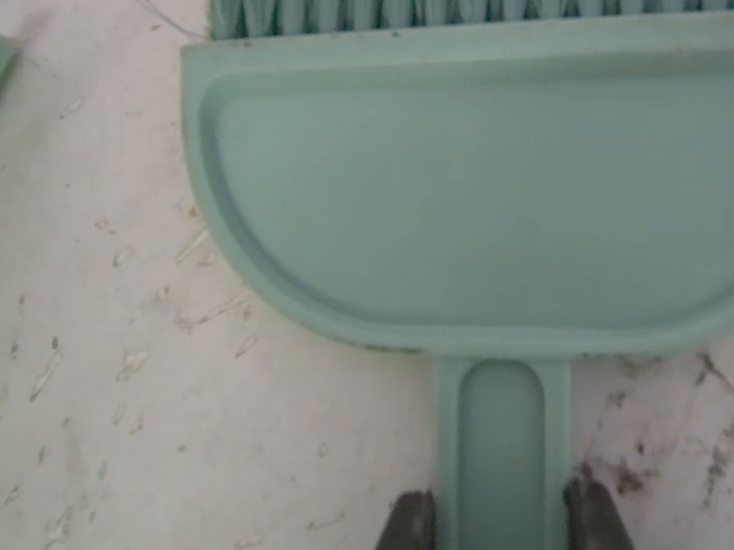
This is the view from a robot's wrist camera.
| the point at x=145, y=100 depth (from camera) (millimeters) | 131 |
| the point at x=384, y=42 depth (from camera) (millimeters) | 102 |
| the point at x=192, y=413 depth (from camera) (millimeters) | 125 |
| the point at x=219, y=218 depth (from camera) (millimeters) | 114 |
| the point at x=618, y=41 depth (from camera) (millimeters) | 87 |
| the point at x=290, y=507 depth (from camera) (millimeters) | 118 |
